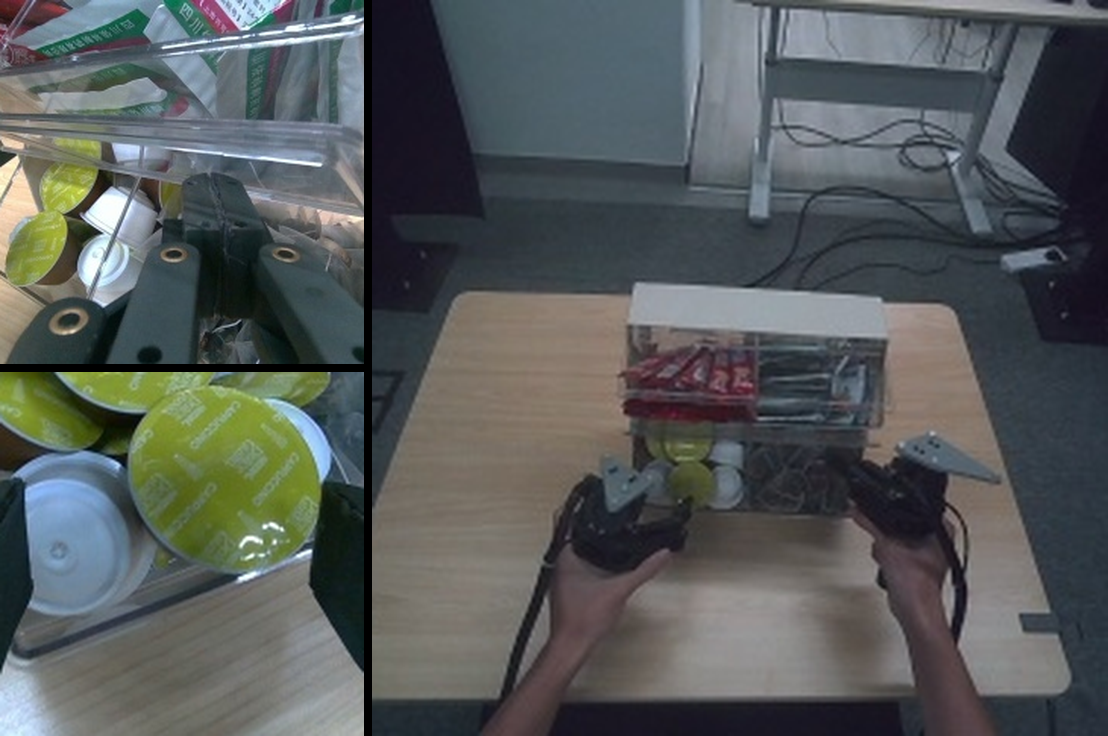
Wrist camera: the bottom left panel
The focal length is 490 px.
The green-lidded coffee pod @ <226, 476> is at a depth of 12.7 cm.
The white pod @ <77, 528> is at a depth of 12.7 cm.
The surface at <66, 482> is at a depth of 13.0 cm.
